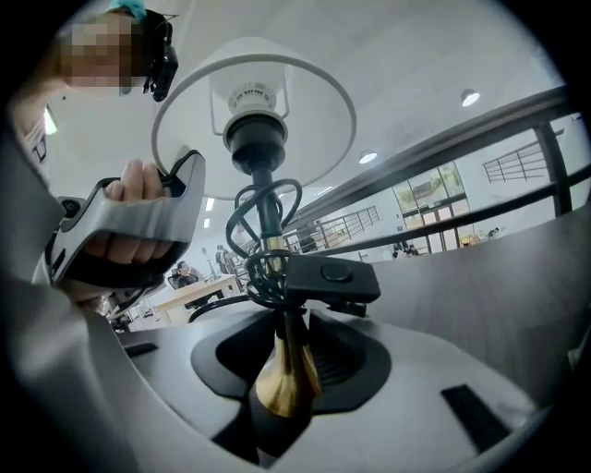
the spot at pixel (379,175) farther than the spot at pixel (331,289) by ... 28.4 cm
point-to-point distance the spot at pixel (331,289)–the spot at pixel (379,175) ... 41.8 cm
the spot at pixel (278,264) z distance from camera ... 9.5 cm
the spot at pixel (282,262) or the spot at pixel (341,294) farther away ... the spot at pixel (282,262)
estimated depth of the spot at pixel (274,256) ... 9.5 cm
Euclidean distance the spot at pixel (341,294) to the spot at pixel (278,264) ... 4.5 cm
